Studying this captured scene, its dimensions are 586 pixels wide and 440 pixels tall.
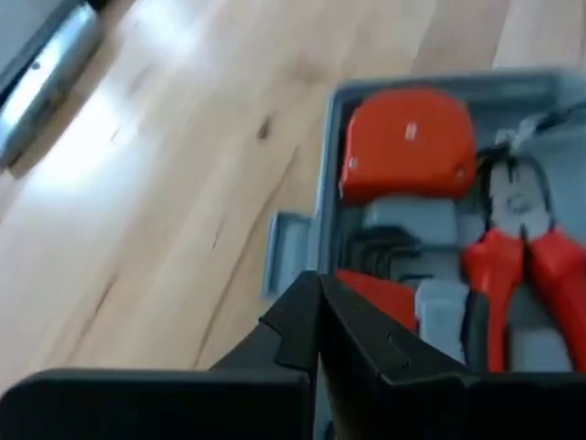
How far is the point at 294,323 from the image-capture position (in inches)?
2.96

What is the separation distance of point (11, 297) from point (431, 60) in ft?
0.94

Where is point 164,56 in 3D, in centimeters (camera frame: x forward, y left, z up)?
(29.3, 9.7, 12.2)

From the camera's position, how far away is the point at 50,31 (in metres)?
0.31

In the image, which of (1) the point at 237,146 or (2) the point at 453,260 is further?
(1) the point at 237,146

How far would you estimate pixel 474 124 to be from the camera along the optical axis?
0.677 feet

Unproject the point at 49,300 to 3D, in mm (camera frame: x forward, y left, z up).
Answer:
(217, 138, -45)

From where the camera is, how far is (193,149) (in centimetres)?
24.5

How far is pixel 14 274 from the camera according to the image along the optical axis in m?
0.23

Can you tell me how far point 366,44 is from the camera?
0.26 metres

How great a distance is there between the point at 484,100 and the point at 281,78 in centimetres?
12.1

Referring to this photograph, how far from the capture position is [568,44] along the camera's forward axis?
0.23 meters

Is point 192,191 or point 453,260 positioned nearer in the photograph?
point 453,260

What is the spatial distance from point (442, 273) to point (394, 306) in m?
0.03

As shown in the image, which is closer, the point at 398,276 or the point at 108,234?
the point at 398,276

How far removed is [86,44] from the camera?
0.31 meters

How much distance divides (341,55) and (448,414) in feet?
0.82

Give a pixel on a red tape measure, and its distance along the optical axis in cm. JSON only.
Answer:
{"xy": [407, 144], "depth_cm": 18.1}
